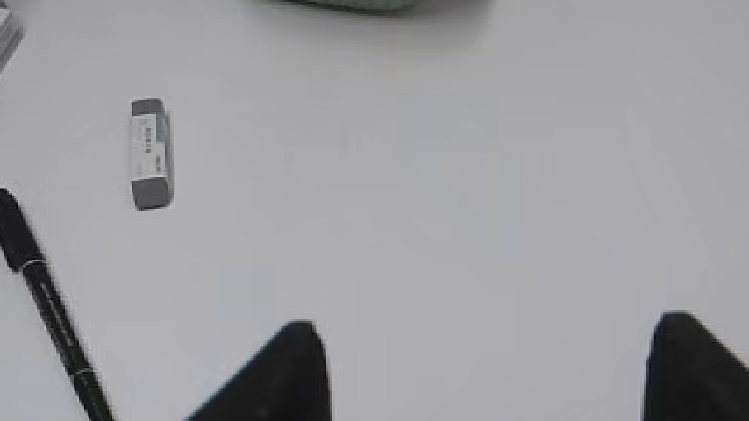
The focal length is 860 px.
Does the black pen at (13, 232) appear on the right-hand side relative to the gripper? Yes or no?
No
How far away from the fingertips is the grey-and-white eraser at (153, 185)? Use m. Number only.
0.329
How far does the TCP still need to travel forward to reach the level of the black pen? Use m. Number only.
0.250
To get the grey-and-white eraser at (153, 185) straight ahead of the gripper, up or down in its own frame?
down
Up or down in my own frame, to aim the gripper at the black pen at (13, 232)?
down
